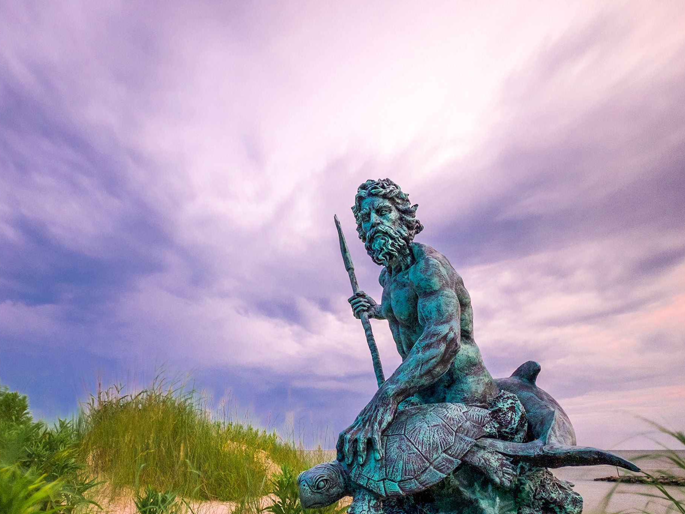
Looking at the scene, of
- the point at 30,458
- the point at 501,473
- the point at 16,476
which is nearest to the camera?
the point at 16,476

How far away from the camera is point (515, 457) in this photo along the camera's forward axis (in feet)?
8.76

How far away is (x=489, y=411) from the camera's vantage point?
2.89 m

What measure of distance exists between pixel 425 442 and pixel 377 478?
34 centimetres

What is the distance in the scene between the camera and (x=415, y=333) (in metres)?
3.21

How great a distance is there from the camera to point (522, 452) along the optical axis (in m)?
2.65

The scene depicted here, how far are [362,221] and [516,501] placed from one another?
1.85 meters

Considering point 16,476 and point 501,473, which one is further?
point 501,473

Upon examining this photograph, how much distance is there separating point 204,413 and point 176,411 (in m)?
0.44

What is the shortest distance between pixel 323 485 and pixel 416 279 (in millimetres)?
1352

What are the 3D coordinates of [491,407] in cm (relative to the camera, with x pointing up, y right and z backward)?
(-91, 87, -294)

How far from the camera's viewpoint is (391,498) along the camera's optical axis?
2.68 m

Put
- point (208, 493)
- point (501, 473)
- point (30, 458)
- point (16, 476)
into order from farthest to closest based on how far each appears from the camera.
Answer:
point (208, 493)
point (30, 458)
point (501, 473)
point (16, 476)

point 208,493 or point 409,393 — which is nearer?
point 409,393

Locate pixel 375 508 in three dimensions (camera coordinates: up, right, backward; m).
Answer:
(-1.43, 0.18, -2.71)

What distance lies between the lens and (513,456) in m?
2.67

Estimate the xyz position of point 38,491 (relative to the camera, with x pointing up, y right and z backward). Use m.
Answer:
(-0.82, -1.06, -1.58)

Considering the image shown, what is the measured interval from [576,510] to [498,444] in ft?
2.13

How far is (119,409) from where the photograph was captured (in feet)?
22.3

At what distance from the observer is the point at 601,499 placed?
2085 mm

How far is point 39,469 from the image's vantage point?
434 centimetres

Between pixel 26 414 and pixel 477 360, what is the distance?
19.6 ft
